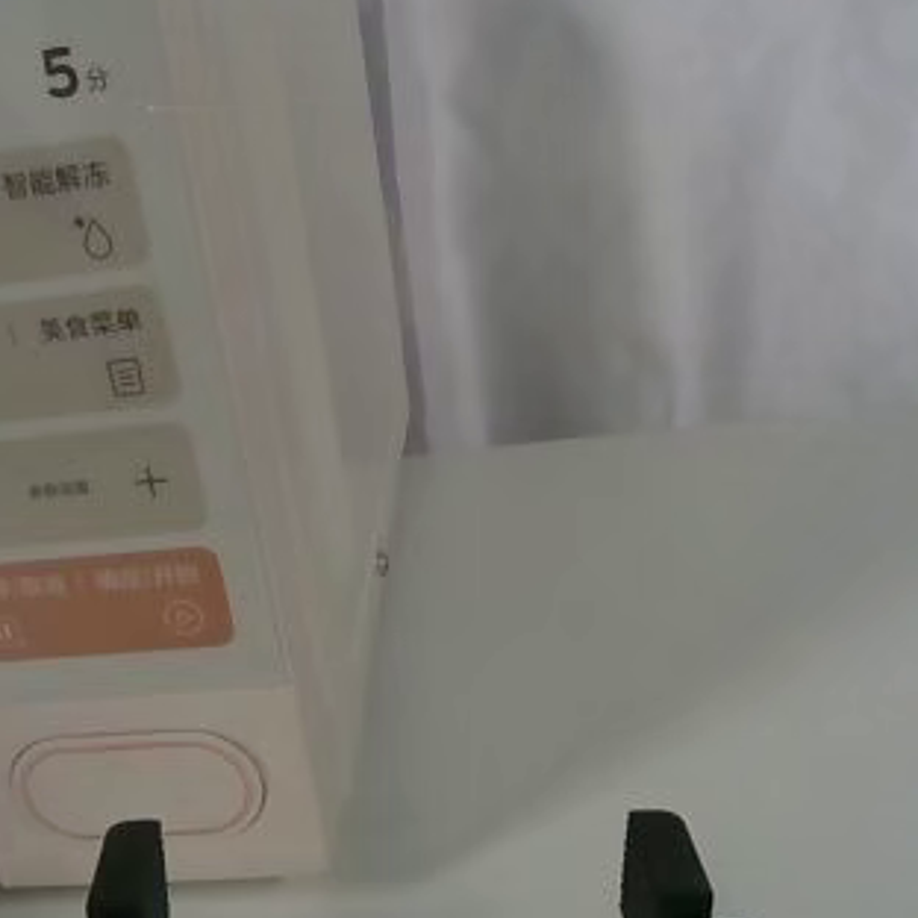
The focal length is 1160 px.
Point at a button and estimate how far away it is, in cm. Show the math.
Position in the image: (83, 784)
Edges: (16, 787), (263, 781)
Size in the image = sqrt((263 - 16)^2 + (787 - 781)^2) = 247 px
Actual size: about 5.5 cm
Distance from the camera = focal length * actual size / size in the image = 1160 * 5.5 / 247 = 25.8 cm
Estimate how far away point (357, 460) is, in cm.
33.8
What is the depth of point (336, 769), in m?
0.272
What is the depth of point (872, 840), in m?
0.266
